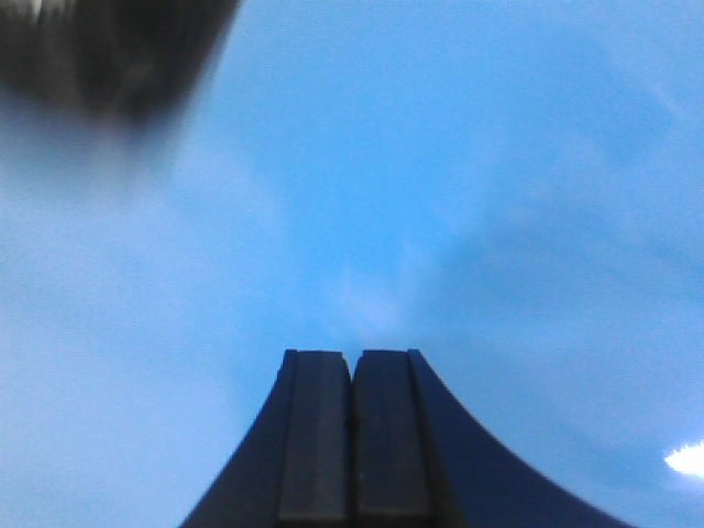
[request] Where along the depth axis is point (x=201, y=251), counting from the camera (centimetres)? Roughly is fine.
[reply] It's about 20 centimetres away.
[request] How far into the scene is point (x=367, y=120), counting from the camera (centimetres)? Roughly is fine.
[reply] 19 centimetres, roughly.
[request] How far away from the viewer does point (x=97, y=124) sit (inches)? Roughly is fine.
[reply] Depth: 8 inches.
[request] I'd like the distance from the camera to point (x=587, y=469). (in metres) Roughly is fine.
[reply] About 0.18 metres.
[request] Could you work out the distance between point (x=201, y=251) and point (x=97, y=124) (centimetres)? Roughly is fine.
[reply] approx 6 centimetres
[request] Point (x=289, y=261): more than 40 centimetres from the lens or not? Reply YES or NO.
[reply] NO
